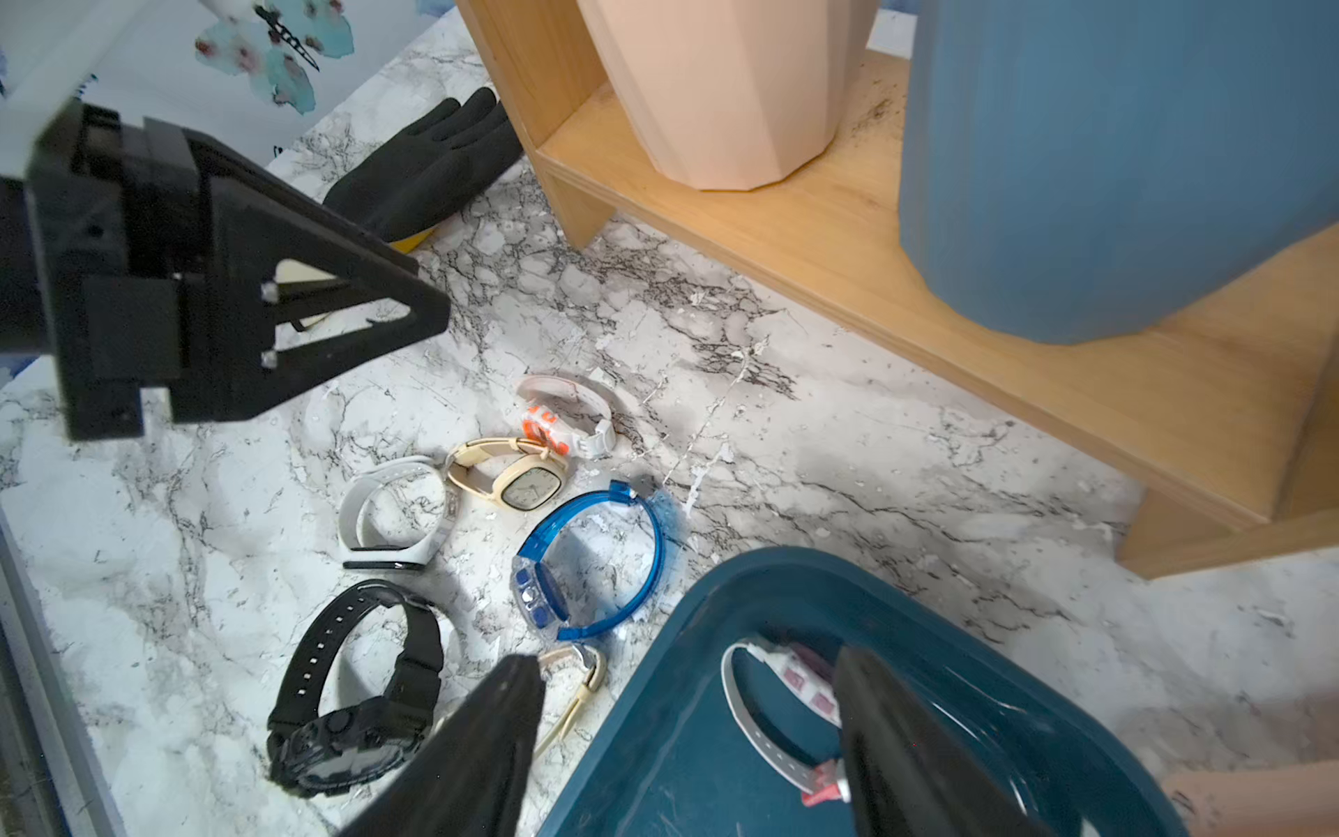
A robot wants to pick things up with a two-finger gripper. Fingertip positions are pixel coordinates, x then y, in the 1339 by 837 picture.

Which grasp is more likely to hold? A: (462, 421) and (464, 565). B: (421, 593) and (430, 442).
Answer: A

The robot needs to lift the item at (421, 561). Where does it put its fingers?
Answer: [[474, 534], [478, 411]]

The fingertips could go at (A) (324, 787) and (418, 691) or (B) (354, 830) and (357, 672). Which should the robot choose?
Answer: B

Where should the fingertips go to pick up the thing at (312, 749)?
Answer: [[326, 829], [354, 684]]

